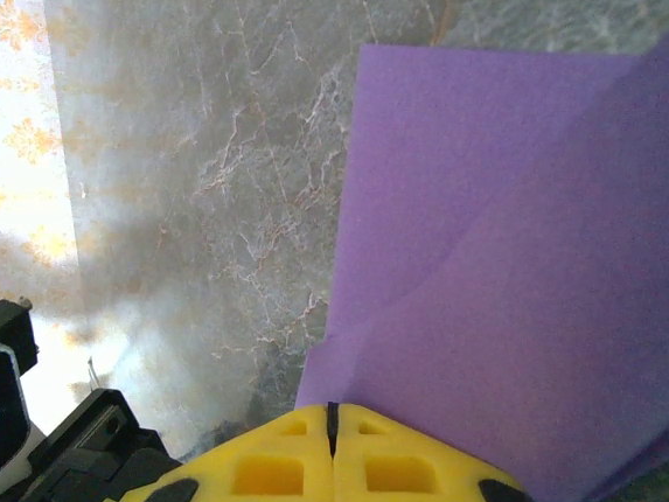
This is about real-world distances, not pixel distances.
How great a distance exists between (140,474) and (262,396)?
0.05 m

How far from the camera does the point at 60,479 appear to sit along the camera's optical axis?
14.1 centimetres

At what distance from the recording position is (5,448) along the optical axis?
0.12m

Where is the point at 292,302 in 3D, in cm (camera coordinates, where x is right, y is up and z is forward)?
(-1.1, -1.3, 11.7)

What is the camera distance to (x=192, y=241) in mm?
179

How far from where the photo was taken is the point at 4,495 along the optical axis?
14.2cm

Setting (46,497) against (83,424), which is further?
(83,424)

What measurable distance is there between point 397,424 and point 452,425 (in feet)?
0.04

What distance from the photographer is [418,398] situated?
7.6cm

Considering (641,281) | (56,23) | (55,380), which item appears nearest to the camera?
(641,281)

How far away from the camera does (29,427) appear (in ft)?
0.43

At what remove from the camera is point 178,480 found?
6.4 centimetres

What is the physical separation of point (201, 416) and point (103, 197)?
0.718 feet

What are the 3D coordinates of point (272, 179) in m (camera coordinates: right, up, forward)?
(-0.016, 0.018, 0.117)

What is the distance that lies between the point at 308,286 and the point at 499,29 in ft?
0.22

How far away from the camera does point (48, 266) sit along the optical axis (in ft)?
2.06

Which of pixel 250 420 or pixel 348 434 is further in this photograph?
pixel 250 420

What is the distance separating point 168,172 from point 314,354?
0.12 meters

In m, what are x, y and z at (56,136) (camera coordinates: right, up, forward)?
(-0.372, 0.154, 0.610)

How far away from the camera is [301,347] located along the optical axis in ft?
0.38

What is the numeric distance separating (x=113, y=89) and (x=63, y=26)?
21.7 centimetres

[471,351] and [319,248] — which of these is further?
[319,248]

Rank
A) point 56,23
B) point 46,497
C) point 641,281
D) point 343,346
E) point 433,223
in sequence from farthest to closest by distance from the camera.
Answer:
point 56,23 → point 46,497 → point 343,346 → point 433,223 → point 641,281
